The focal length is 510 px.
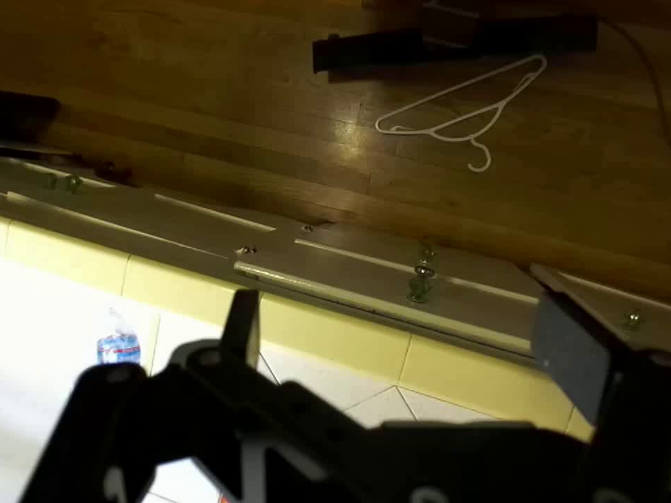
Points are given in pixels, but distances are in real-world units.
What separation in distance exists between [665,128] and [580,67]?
0.23m

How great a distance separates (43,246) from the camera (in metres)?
0.56

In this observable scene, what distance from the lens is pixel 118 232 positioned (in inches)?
25.08

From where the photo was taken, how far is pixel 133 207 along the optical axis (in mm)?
886

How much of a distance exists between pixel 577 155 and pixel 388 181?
17.57 inches

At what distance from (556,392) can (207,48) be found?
128.4cm

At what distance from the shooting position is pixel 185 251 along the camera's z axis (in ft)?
2.07

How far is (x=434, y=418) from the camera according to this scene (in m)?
0.50

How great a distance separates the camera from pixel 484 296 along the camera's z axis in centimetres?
78.0

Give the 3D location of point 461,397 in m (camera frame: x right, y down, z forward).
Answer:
(0.118, 0.137, 0.492)

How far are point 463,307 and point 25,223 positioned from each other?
536 mm

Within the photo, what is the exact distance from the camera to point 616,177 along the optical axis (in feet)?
4.11

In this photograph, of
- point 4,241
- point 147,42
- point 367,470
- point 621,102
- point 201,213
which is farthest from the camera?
point 147,42

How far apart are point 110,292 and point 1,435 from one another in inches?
19.35

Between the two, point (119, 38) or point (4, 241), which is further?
point (119, 38)

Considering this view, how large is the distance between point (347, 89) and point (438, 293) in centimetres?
81.0

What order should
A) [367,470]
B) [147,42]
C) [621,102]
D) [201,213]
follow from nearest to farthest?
[367,470]
[201,213]
[621,102]
[147,42]

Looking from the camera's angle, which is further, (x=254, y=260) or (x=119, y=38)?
(x=119, y=38)

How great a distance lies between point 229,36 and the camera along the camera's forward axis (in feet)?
4.55

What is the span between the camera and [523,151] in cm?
128.5

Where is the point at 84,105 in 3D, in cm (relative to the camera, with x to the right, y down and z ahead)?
(-76.4, -44.7, 151.3)

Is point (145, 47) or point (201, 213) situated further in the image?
point (145, 47)

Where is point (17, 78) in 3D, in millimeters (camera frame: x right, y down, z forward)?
(-999, -545, 1546)
